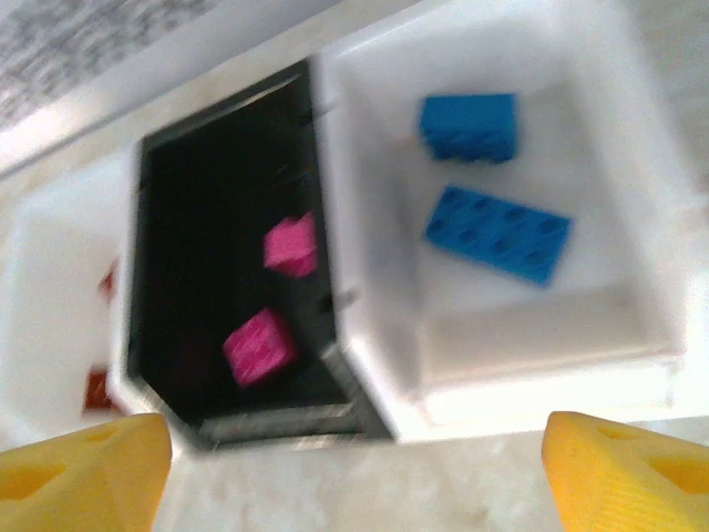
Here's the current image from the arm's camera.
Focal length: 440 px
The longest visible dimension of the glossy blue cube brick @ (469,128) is 47 millimetres.
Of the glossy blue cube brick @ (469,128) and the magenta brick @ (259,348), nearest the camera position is the glossy blue cube brick.
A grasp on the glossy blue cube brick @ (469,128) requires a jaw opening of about 33 millimetres.
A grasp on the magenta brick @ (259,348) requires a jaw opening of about 40 millimetres.
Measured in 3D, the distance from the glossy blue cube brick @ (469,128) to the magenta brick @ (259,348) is 163 millimetres.
